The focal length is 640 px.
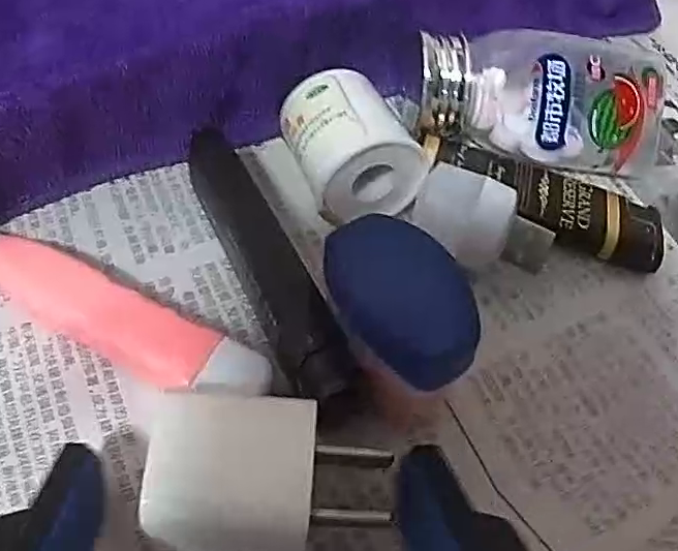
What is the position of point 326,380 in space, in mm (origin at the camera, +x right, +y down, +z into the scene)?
(-2, 19, 116)

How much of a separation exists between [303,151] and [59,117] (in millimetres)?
60

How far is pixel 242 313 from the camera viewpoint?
0.14 metres

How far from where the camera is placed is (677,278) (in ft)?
0.55

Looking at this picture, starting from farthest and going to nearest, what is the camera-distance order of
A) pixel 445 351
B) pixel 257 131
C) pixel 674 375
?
pixel 257 131 → pixel 674 375 → pixel 445 351

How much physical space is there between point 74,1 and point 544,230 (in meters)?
0.19

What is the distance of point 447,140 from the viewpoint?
17.6 cm

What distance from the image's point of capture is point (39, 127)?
0.14m

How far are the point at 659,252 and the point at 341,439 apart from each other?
4.07 inches

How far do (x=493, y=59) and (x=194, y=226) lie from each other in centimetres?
9.4

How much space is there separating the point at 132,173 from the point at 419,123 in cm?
8.0

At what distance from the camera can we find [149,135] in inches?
6.17

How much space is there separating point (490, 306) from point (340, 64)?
0.264 feet

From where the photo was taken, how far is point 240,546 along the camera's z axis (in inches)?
3.82

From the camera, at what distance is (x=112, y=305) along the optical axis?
0.13 metres

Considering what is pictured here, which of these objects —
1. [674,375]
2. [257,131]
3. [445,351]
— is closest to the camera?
[445,351]

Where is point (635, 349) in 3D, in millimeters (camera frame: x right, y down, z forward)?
(77, 18, 151)

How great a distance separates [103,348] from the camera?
128 mm

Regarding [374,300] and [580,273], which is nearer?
[374,300]

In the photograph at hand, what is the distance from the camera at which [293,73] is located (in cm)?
16.9

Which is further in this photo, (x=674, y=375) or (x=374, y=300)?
(x=674, y=375)

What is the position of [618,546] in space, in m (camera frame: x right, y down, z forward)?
(0.061, 0.055, 0.116)

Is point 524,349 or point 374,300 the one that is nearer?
point 374,300
